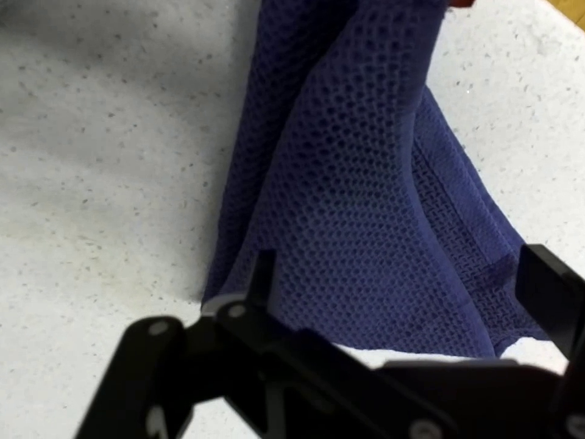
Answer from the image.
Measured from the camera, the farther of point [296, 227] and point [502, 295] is point [502, 295].
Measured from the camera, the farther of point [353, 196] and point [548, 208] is point [548, 208].
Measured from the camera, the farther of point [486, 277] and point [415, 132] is point [486, 277].
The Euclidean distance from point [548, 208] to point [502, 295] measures 6 cm.
